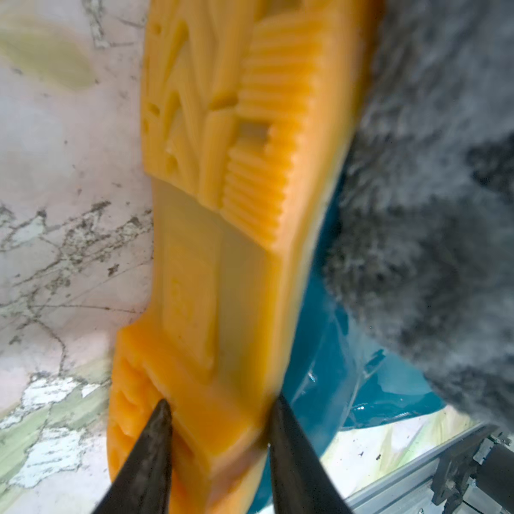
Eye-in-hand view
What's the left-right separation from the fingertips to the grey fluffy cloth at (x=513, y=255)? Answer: right: 5.2cm
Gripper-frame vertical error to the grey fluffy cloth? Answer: up: 6.4cm
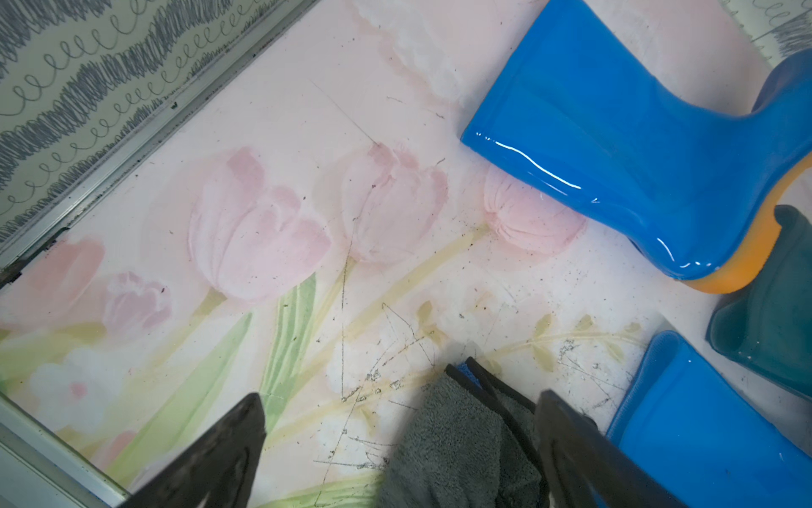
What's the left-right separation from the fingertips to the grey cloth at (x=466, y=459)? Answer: right: 5.1cm
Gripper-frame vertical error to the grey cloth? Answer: down: 14.7cm
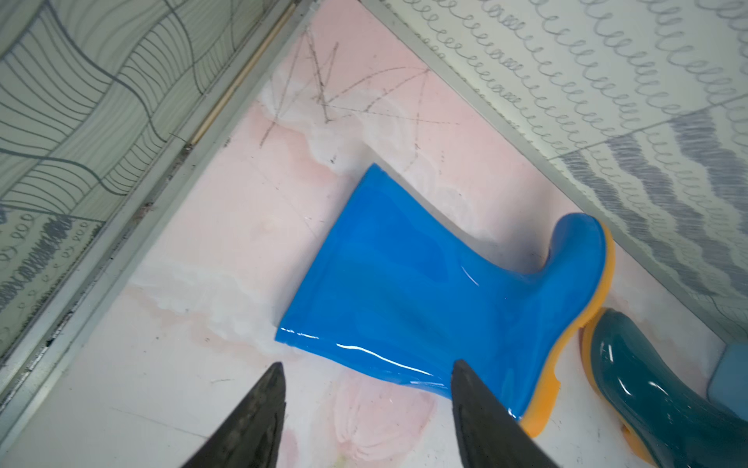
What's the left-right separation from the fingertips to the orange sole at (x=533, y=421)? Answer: right: 15.8cm
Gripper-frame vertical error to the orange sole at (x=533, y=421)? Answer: down: 17.9cm
